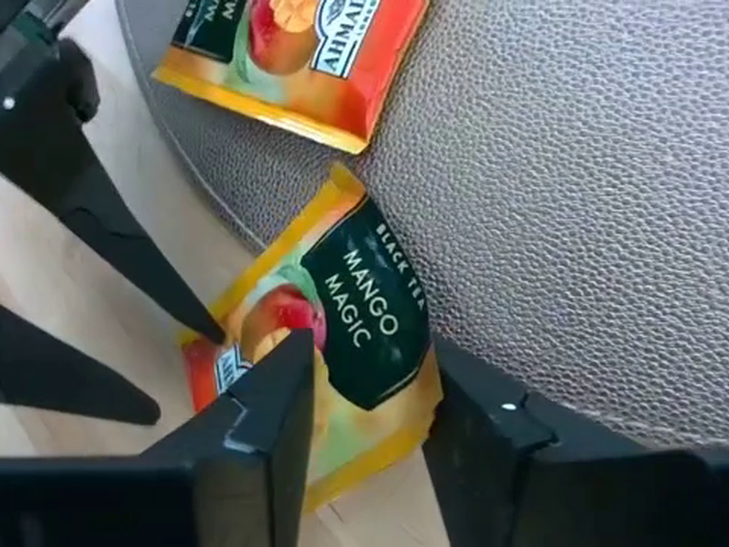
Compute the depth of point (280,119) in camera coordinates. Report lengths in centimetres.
Maybe 12.4 cm.
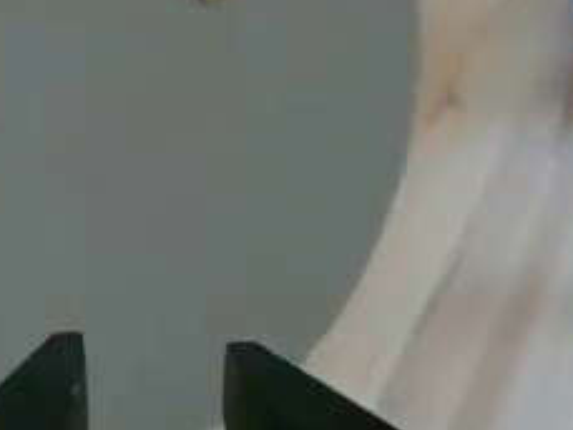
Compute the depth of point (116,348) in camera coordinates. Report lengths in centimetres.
Maybe 24.4 cm.
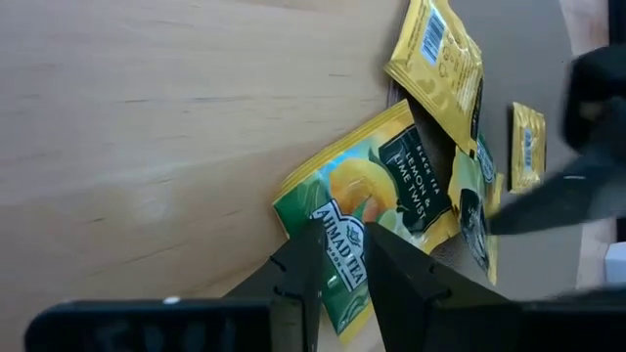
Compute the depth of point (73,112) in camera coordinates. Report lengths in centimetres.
Maybe 7.3 cm.
